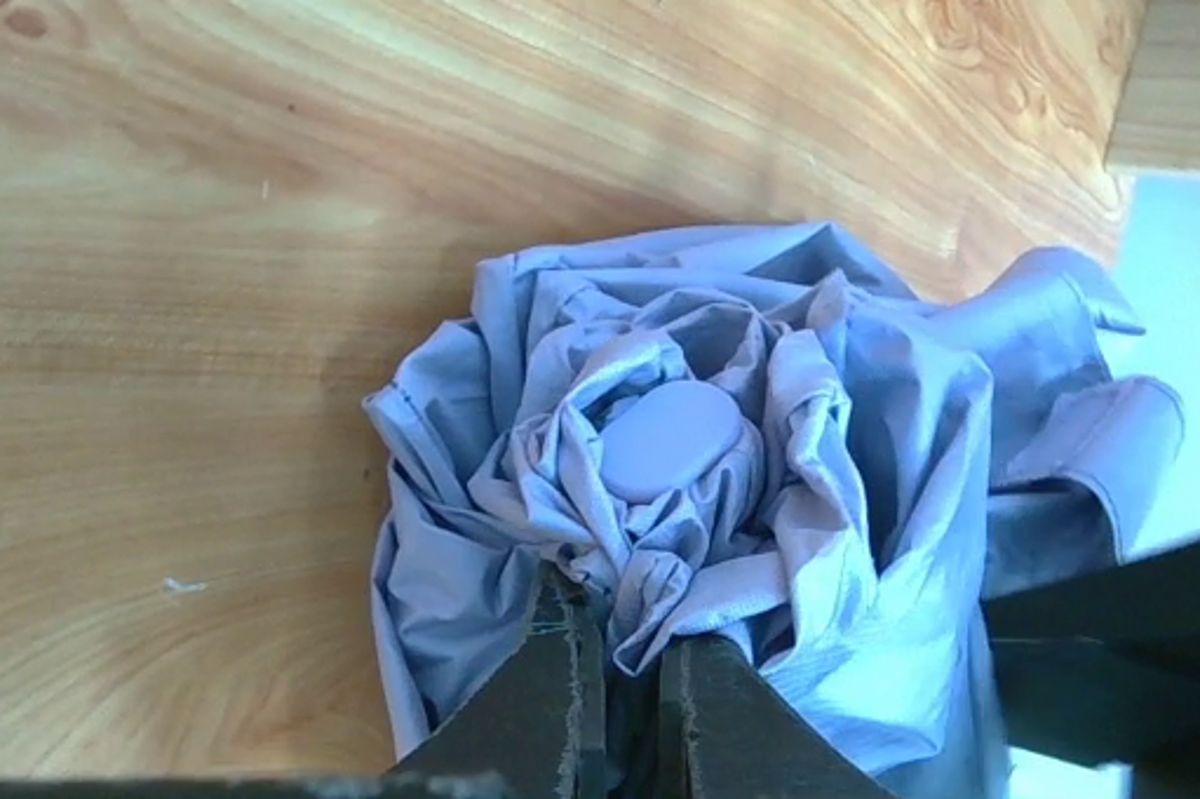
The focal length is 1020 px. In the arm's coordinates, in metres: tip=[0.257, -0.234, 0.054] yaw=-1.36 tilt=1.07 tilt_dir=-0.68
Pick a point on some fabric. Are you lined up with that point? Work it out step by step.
Fabric: pixel (928, 475)
Spot straight below the gripper: (636, 581)
Gap right in the picture: about 0.025 m
Gap up in the picture: about 0.017 m
Picture right, in the arm's axes = (cos(yaw), sin(yaw)) = (cos(-1.36), sin(-1.36)) = (0.209, -0.978)
Picture up, in the arm's axes = (-sin(yaw), cos(yaw)) = (0.978, 0.209)
Move = gap right * picture right + gap up * picture up = 0.025 * (0.209, -0.978) + 0.017 * (0.978, 0.209) = (0.022, -0.021) m
Target = tip + move = (0.257, -0.234) + (0.022, -0.021) = (0.279, -0.255) m
Length of the move = sqrt(0.022^2 + (-0.021)^2) = 0.030 m
Lined up (within 0.02 m)? 0.030 >= 0.02, so no
